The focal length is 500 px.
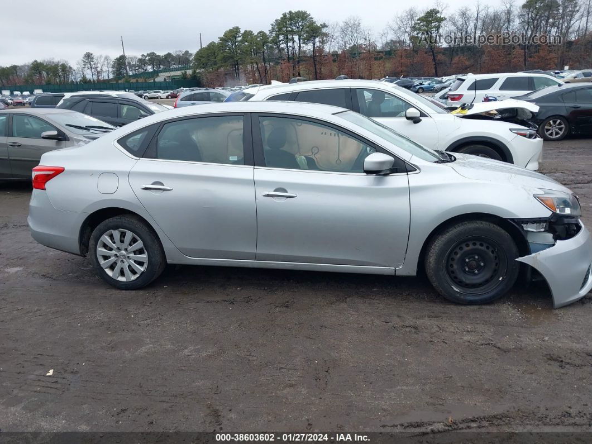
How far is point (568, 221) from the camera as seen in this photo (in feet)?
13.1

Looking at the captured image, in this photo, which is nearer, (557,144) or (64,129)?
(64,129)

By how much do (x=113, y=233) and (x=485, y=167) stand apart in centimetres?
348

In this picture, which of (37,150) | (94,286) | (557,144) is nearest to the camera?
(94,286)

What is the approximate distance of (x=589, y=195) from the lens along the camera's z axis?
7.77 m

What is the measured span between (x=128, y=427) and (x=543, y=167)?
383 inches

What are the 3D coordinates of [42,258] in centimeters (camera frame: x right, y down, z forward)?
(-296, 43, 578)

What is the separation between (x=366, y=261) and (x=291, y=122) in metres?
1.42

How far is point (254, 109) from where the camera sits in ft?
15.0

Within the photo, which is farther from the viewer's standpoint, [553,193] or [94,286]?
[94,286]

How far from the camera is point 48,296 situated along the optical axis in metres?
4.73

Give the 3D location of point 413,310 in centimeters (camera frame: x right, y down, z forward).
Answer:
(99, 75, 419)

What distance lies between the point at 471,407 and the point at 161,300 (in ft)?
9.26

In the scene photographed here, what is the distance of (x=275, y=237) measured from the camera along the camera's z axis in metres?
4.33

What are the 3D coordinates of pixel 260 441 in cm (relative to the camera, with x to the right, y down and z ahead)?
(-20, 121, 273)

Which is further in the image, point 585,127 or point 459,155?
point 585,127

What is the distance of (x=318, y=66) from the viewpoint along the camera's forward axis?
66.6 meters

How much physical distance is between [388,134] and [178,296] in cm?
254

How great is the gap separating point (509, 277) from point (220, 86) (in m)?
76.5

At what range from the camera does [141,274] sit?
4.67 meters

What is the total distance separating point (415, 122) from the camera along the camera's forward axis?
7660mm

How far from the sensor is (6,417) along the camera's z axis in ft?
9.75

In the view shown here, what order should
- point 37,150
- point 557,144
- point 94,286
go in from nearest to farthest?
1. point 94,286
2. point 37,150
3. point 557,144
